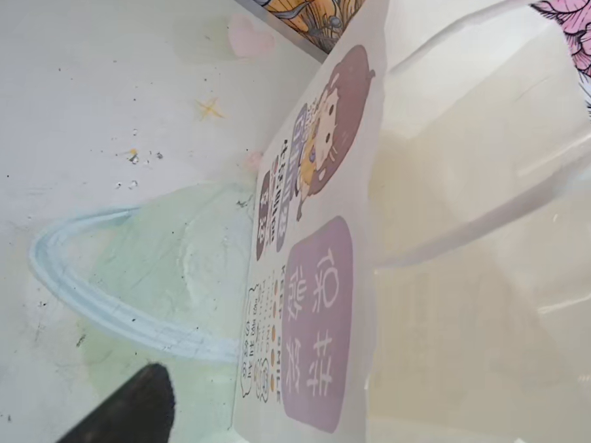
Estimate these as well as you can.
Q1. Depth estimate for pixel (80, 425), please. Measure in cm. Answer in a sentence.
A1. Along the camera's viewing axis, pixel (80, 425) is 9 cm out.

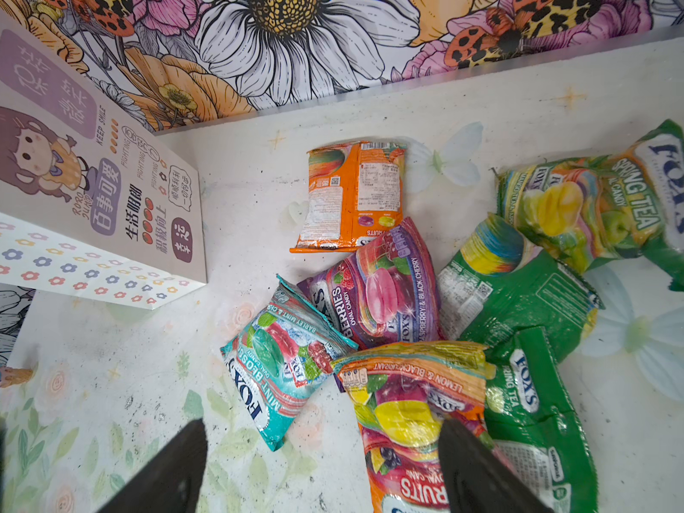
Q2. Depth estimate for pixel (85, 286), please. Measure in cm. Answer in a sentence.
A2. Along the camera's viewing axis, pixel (85, 286) is 33 cm out.

